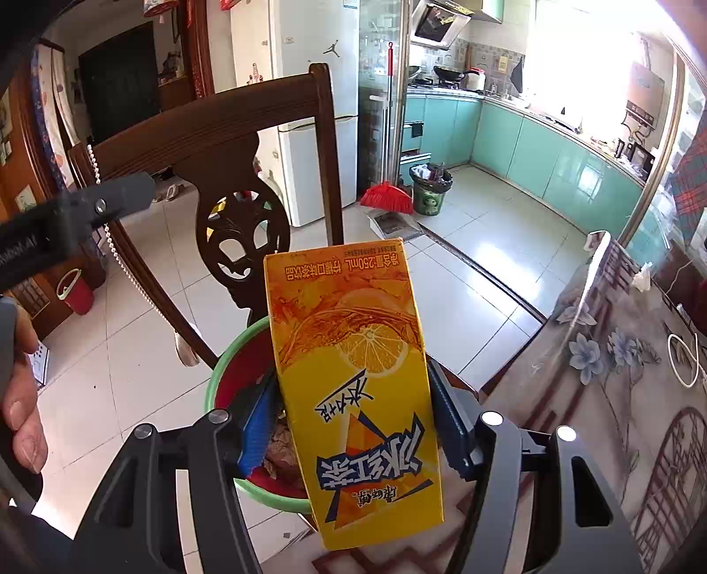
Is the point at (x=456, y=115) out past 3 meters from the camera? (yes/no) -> No.
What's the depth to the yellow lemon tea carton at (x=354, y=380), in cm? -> 9.6 centimeters.
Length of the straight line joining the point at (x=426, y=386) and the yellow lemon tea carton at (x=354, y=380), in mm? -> 28 millimeters.
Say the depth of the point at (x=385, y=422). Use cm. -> 9.3 centimeters.
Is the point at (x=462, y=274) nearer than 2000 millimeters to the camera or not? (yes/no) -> Yes.
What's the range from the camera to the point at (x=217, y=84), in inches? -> 42.7 inches.
